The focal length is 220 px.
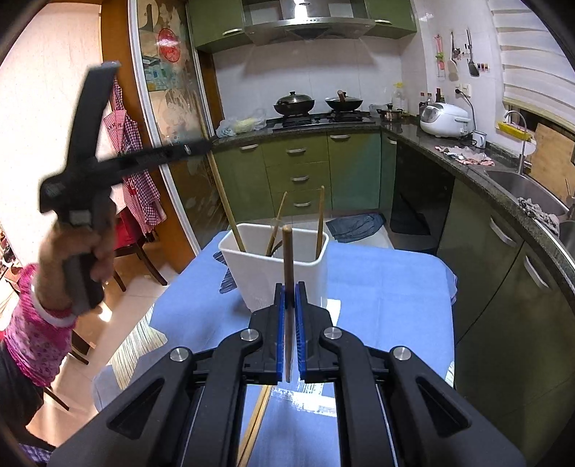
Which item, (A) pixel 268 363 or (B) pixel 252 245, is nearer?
(A) pixel 268 363

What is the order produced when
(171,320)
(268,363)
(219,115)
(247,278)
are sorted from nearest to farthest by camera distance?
(268,363) → (247,278) → (171,320) → (219,115)

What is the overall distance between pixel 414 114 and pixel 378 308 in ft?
6.374

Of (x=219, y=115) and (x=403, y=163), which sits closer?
(x=403, y=163)

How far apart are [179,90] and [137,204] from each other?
79.8 centimetres

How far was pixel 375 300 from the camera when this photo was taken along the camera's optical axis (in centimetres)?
36.8

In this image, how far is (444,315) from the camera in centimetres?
30.4

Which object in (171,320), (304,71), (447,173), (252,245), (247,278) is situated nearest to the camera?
(247,278)

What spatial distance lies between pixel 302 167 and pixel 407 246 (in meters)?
0.925

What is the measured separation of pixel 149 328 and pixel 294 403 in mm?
327

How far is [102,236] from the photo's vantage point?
0.144m

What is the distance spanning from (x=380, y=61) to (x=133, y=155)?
7.425ft

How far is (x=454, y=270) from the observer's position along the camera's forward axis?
2.402 feet

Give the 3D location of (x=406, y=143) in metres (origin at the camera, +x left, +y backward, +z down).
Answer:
(-0.648, -1.030, -0.495)

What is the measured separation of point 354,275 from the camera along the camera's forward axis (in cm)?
42.5

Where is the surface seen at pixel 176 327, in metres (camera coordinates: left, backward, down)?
(0.219, -0.373, 0.184)

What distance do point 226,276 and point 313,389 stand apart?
30.6 centimetres

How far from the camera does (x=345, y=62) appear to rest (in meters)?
1.523

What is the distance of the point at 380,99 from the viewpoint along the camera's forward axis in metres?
1.690

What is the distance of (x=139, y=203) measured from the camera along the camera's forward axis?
107.2 cm

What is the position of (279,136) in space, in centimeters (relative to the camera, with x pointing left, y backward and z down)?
(5.4, -146.5, -67.9)

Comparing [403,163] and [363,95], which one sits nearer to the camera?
[403,163]

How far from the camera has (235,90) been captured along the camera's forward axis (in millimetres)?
1717
